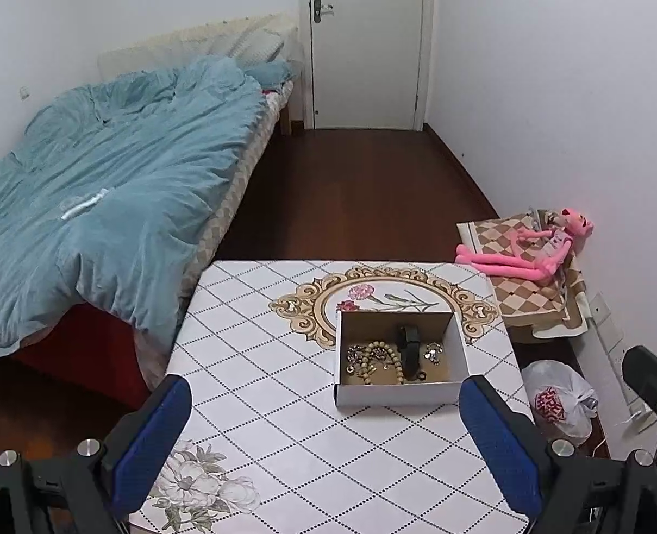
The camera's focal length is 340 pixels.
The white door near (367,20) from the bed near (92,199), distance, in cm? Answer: 219.6
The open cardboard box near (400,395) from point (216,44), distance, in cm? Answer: 237.2
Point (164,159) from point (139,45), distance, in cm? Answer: 194.1
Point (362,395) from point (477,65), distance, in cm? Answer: 176.5
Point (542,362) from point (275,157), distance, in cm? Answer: 186.8
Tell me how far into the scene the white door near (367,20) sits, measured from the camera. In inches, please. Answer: 72.9
